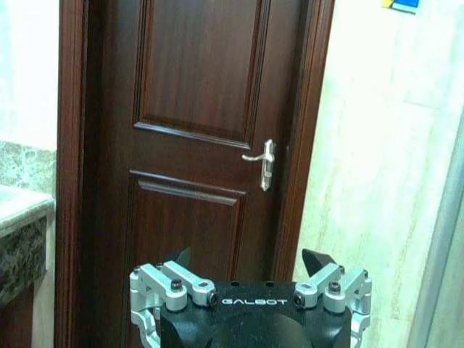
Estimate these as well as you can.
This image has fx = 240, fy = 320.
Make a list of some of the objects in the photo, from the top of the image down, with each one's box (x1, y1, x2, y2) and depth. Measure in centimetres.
- dark brown wooden door: [94, 0, 304, 347], 82.8 cm
- marble countertop: [0, 185, 54, 239], 64.1 cm

